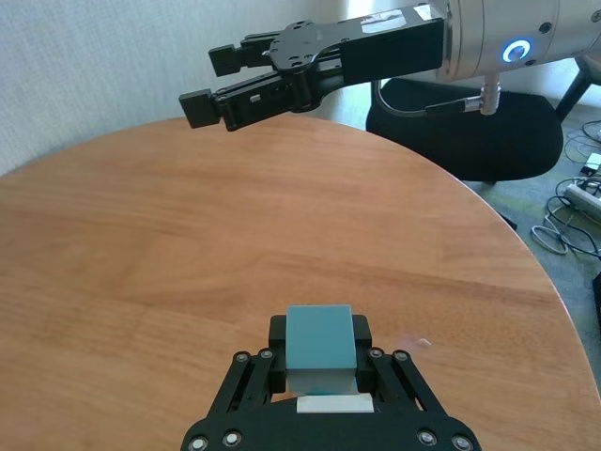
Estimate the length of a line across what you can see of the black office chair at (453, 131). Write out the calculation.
Real size ≈ 50.1 cm
Endpoints: (366, 121), (561, 144)
Size in pixels = √((561 - 366)² + (144 - 121)²) = 196 px
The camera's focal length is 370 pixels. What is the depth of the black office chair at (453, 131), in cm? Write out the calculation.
Distance from the camera = focal length × real size / size in pixels = 370 × 50.1 / 196 = 94.6 cm
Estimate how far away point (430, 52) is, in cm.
20.3
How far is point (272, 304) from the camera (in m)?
0.28
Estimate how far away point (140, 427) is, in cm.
22.7
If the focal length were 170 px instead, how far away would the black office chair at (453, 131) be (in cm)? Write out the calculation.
Distance from the camera = focal length × real size / size in pixels = 170 × 50.1 / 196 = 43.5 cm
